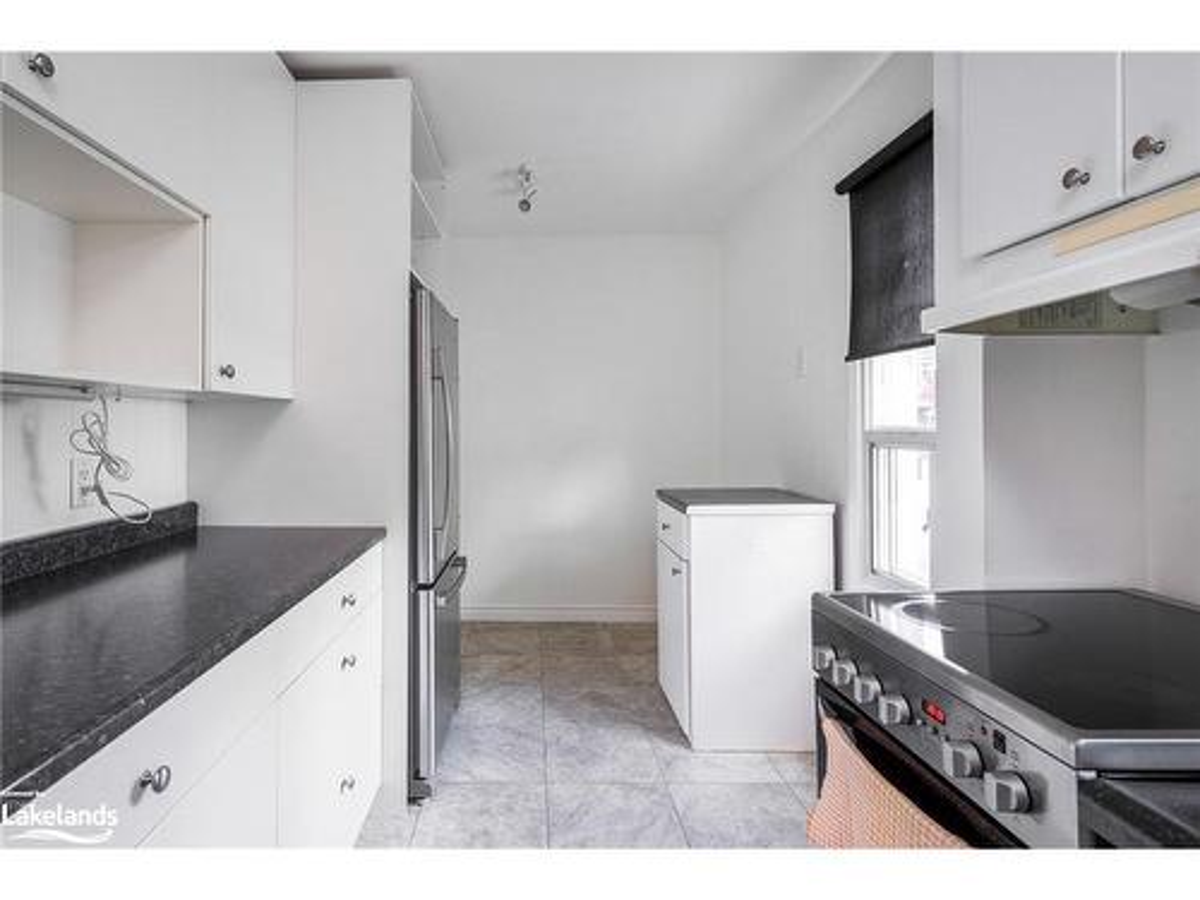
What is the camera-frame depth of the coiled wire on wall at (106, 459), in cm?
174.0
